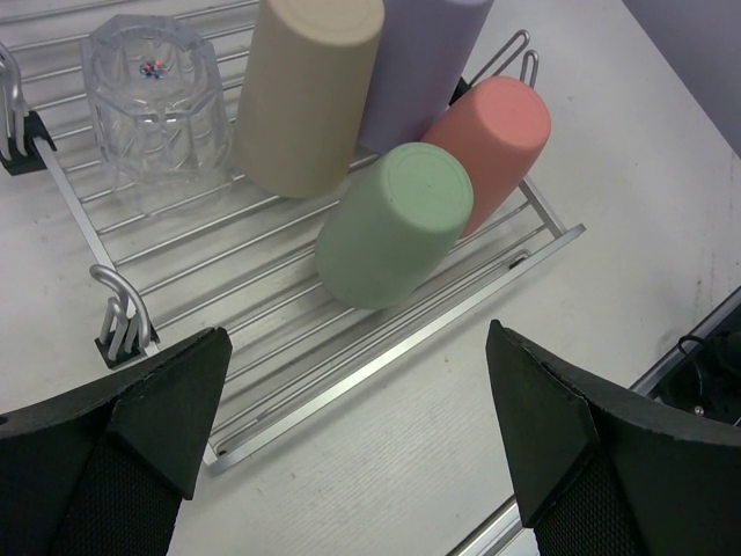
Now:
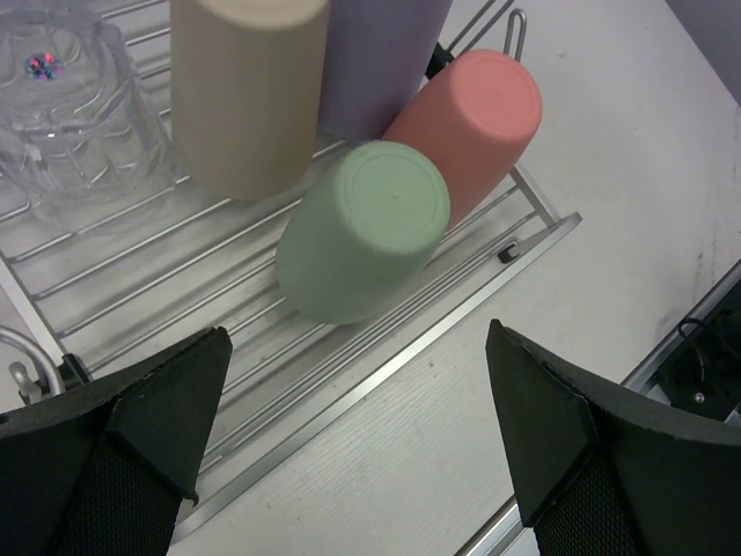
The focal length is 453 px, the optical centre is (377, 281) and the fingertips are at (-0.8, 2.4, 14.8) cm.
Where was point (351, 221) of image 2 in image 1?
[393, 202]
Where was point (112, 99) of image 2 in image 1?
[203, 98]
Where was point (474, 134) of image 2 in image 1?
[493, 142]
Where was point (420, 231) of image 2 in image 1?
[449, 214]
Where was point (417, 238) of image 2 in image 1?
[447, 220]
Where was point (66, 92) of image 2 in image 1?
[169, 90]
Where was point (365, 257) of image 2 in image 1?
[403, 235]
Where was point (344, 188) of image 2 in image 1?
[387, 175]
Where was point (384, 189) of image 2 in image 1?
[420, 178]
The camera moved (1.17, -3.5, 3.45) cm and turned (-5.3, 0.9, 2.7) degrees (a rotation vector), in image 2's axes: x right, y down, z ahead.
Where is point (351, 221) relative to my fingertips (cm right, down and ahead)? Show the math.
Same point in image 1: (393, 202)
Lens distortion: small
Without the rotation = (393, 202) rotated by (5.3, -0.9, -2.7) degrees = (381, 158)
Shift in y = 158 - 221 = -63 px
Pixels from centre = 158 - 281 = -123 px
Depth = (focal length × move down - pixels from centre × move ahead) / shift = (453 × (-3.5) - (-123) × 3.45) / (-63) = (-1585.5 - (-424.35)) / (-63) = -1161.15 / (-63) = 18.4 cm
Right of the camera = (x - centre x) × depth / focal length = (351 - 377) × 18.4 / 453 = -1.1 cm
Down from the camera = (y - centre y) × depth / focal length = (221 - 281) × 18.4 / 453 = -2.4 cm
Offset = (right, down, depth) - fingertips = (-1.1, -2.4, 18.4) - (-0.8, 2.4, 14.8) = (-0.3, -4.8, 3.6) cm
Between the fingers? no
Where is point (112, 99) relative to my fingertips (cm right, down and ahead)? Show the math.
Same point in image 1: (203, 98)
Lens distortion: small
Without the rotation = (203, 98) rotated by (5.3, -0.9, -2.7) degrees = (177, 55)
Shift in x = 177 - 112 = 65 px
Pixels from centre = 177 - 377 = -200 px
Depth = (focal length × move right - pixels from centre × move ahead) / shift = (453 × 1.17 - (-200) × 3.45) / 65 = (530.01 - (-690)) / 65 = 1220.01 / 65 = 18.8 cm
Right of the camera ≈ -11.2 cm
Down from the camera ≈ -7.7 cm
Offset = (right, down, depth) - fingertips = (-11.2, -7.7, 18.8) - (-0.8, 2.4, 14.8) = (-10.4, -10.1, 4.0) cm
Between the fingers? no
